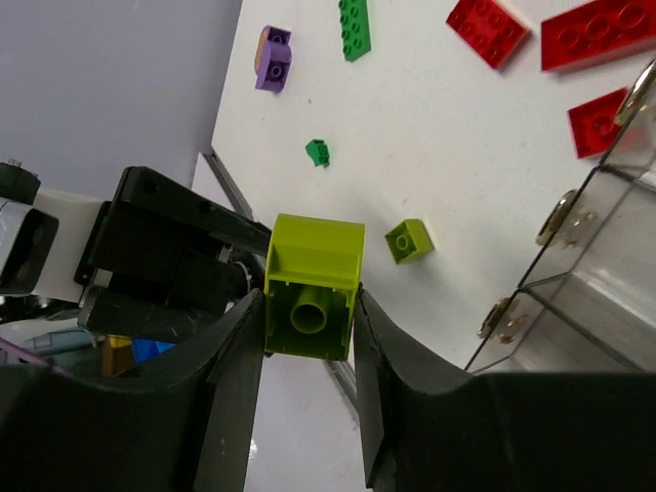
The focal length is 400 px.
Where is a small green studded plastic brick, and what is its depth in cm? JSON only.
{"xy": [408, 241], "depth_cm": 36.4}
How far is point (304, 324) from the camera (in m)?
0.146
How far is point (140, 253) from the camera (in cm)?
23.4
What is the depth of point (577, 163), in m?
0.265
